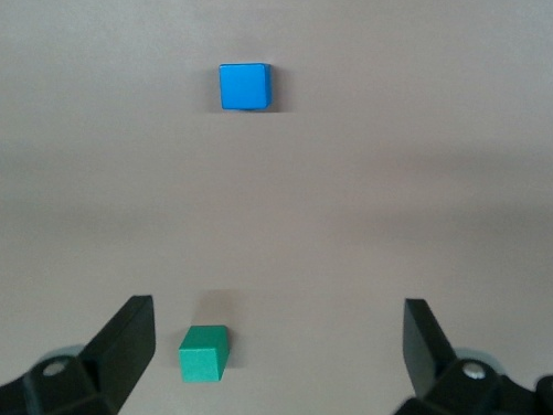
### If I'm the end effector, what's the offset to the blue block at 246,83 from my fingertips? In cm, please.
left 5.7 centimetres, up 10.1 centimetres, forward 31.4 centimetres

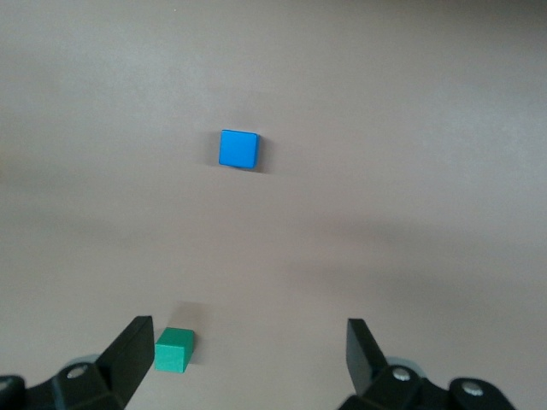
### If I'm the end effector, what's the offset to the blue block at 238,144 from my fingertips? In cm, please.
left 3.9 centimetres, up 11.0 centimetres, forward 31.3 centimetres

